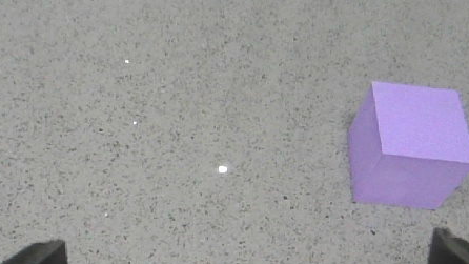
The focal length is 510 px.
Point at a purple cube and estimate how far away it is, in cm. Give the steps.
Position in the image: (409, 139)
Opposite edges: (406, 205), (418, 87)
Size in the image = √((418 - 406)² + (205 - 87)²) = 119 px
Physical size ≈ 8.2 cm
Distance from the camera = focal length × physical size / size in the image = 510 × 8.2 / 119 = 35.1 cm
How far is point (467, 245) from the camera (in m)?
0.094
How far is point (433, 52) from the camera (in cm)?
46.9
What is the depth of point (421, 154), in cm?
32.0
